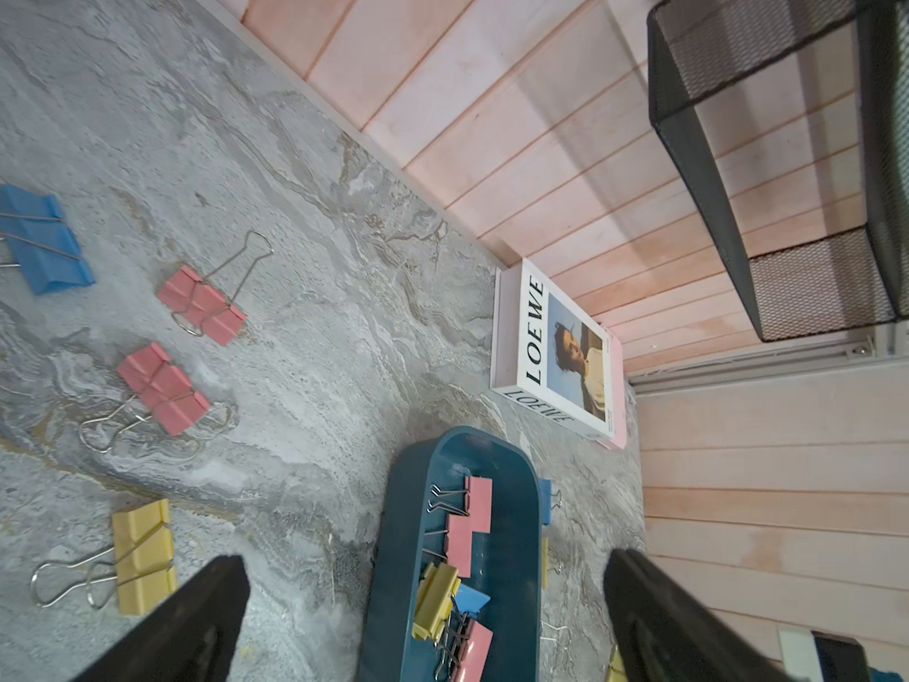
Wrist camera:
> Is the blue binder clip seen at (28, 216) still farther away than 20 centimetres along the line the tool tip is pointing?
no
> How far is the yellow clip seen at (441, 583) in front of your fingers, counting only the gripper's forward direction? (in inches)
In the gripper's forward direction, the gap from the tips to the yellow clip seen at (441, 583) measures 5.7 inches.
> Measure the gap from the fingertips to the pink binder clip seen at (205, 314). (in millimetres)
From the end effector fingertips to the pink binder clip seen at (205, 314) it is 224 millimetres.
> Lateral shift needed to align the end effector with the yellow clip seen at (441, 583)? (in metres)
To be in line with the yellow clip seen at (441, 583), the fingertips should slide 0.014 metres right.
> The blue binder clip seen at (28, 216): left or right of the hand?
To grasp the blue binder clip seen at (28, 216), the jaws have to slide left.
